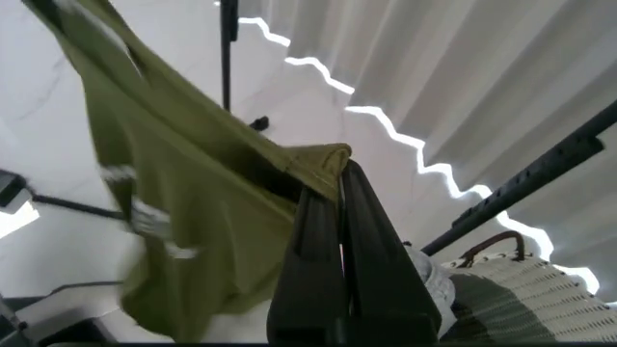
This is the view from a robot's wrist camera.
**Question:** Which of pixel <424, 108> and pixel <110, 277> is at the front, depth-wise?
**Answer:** pixel <110, 277>

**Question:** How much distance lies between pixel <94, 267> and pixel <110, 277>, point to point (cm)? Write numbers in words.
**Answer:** five centimetres

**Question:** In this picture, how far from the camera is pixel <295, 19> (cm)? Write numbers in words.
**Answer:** one hundred forty-one centimetres

